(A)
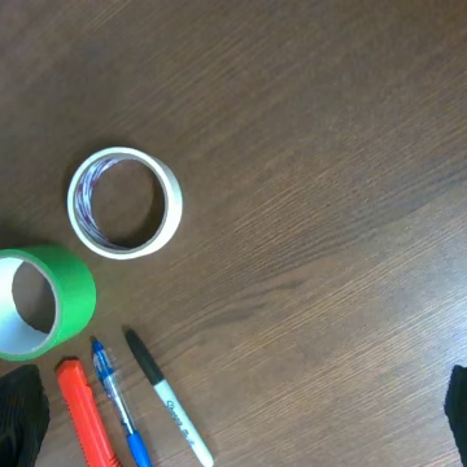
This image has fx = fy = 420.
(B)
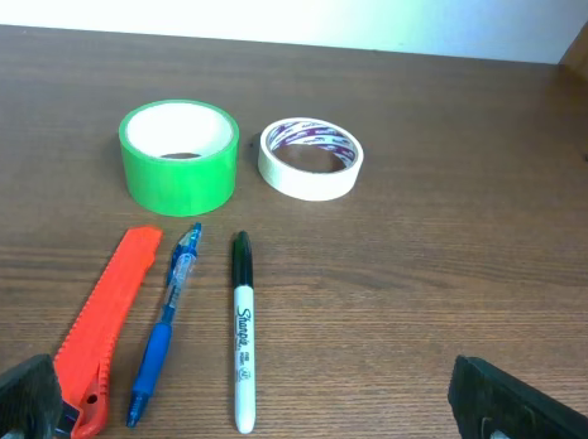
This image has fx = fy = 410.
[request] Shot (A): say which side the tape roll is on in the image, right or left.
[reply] left
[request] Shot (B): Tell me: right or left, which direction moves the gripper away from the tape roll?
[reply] right
